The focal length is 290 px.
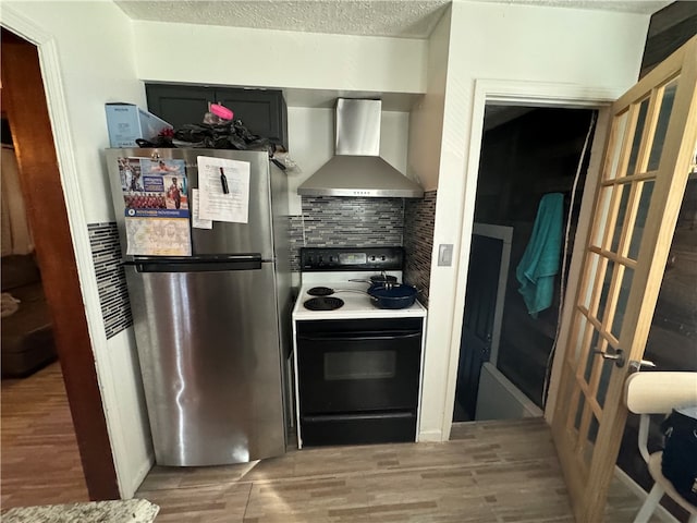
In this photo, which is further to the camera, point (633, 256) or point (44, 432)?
point (44, 432)

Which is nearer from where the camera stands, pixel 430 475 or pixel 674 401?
pixel 674 401

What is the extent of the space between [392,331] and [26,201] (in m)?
1.78

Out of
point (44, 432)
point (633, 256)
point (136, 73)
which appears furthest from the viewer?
point (44, 432)

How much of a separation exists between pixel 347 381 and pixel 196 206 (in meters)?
1.28

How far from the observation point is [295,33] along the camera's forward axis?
165 centimetres

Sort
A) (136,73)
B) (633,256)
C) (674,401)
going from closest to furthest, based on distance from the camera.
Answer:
(674,401), (633,256), (136,73)

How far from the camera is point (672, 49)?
4.54 ft

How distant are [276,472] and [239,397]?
52 centimetres

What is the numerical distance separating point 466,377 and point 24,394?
155 inches

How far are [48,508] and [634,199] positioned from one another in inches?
85.8

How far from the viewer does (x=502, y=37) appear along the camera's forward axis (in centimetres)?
144

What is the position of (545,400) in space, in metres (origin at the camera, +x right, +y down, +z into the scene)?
(1.43, 1.01, 2.07)

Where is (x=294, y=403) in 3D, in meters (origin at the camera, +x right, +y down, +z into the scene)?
(-0.35, 0.92, 1.84)

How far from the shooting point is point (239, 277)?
142 cm

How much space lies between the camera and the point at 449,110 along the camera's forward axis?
1.48 m

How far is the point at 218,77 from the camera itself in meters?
1.67

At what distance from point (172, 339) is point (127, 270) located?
15.8 inches

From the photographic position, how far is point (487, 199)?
2.79 m

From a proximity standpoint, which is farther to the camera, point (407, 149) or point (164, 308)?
point (407, 149)

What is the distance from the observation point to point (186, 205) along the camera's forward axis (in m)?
1.33

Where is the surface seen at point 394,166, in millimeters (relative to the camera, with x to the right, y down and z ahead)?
(345, -710, 2123)

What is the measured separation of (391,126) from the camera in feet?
6.79
